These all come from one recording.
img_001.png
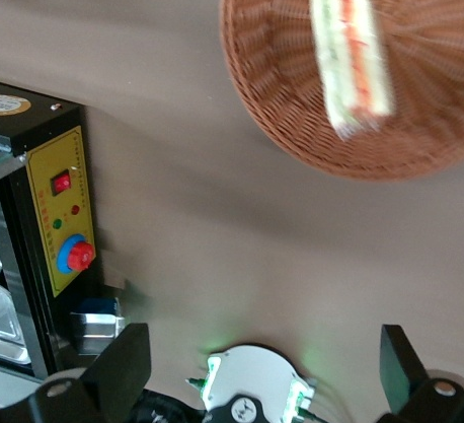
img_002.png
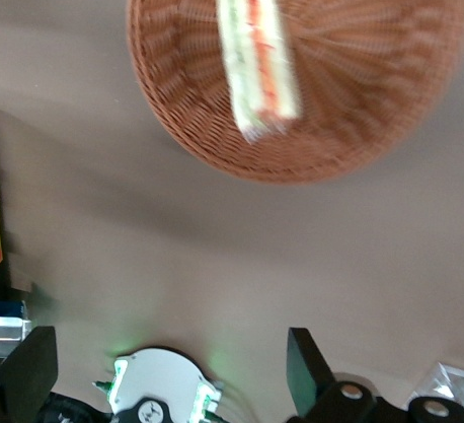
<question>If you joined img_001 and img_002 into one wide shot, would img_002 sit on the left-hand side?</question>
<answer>no</answer>
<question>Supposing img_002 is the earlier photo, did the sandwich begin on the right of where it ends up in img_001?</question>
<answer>no</answer>
